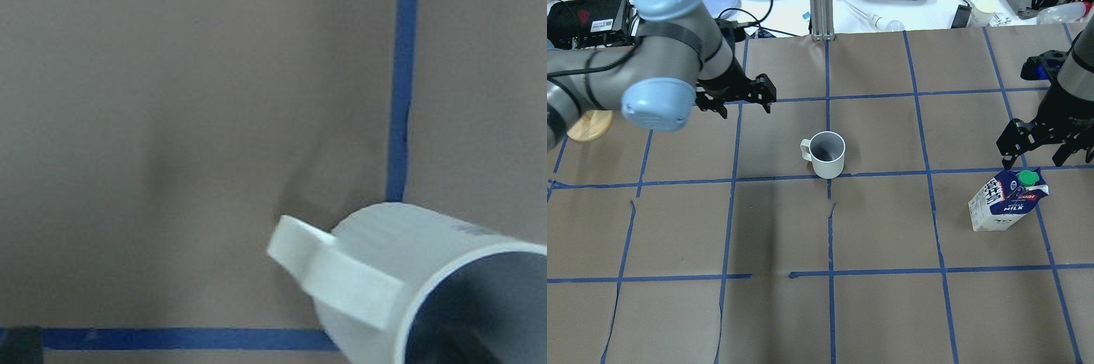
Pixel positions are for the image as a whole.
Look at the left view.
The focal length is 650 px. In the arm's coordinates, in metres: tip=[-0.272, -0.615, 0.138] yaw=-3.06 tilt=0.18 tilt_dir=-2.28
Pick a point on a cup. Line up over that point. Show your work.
Cup: at (540, 312)
Spot straight below the gripper: (176, 242)
Gap right in the image ≈ 0.134 m
Gap up in the image ≈ -0.022 m
Image right, in the arm's axes = (cos(yaw), sin(yaw)) = (cos(-3.06), sin(-3.06)) = (-0.997, -0.082)
Image up, in the arm's axes = (-sin(yaw), cos(yaw)) = (0.082, -0.997)
Move = gap right · image right + gap up · image up = 0.134 · (-0.997, -0.082) + (-0.022) · (0.082, -0.997) = (-0.135, 0.011) m
Target = tip + move = (-0.272, -0.615) + (-0.135, 0.011) = (-0.407, -0.604) m
Distance to move = √((-0.135)² + 0.011²) = 0.135 m
Lined up before the move (within 0.02 m)? 0.135 ≥ 0.02, so no
